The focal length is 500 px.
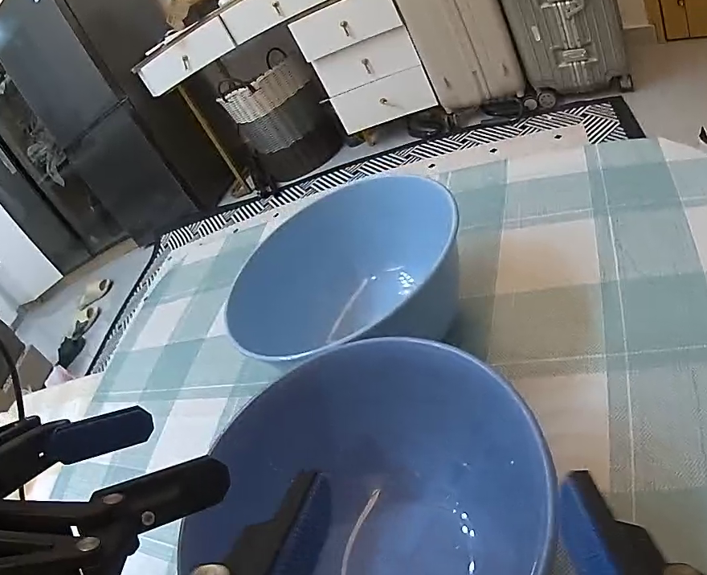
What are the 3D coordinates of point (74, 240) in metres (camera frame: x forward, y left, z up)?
(2.955, 1.904, 0.373)

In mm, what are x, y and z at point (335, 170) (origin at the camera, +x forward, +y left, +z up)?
(2009, 84, 480)

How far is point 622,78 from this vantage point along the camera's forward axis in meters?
1.51

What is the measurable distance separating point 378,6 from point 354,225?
148.3 centimetres

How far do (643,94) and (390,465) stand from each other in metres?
1.76

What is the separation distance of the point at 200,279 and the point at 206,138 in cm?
206.3

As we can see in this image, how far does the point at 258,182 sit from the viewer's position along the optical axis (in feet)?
7.49

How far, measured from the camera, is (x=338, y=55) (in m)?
1.74

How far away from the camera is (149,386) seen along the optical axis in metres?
0.52

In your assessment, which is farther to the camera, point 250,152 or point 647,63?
point 250,152

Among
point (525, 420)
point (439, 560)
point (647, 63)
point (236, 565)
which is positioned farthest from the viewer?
point (647, 63)

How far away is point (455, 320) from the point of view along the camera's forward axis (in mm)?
384

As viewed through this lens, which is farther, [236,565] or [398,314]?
[398,314]

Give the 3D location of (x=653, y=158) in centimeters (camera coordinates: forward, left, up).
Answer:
(41.7, -29.0, 14.0)

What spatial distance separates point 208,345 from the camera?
1.661 ft

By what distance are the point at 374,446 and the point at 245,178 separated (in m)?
2.30

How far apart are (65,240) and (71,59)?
4.712 feet

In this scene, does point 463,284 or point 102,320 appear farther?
point 102,320

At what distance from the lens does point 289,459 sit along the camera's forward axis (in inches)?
10.38

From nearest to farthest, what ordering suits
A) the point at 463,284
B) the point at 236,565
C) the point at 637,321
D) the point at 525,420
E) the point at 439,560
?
the point at 236,565 → the point at 525,420 → the point at 439,560 → the point at 637,321 → the point at 463,284

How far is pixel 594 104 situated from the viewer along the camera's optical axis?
1532 mm

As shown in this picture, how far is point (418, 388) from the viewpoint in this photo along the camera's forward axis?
0.826 ft

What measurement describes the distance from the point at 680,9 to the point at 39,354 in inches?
125.87
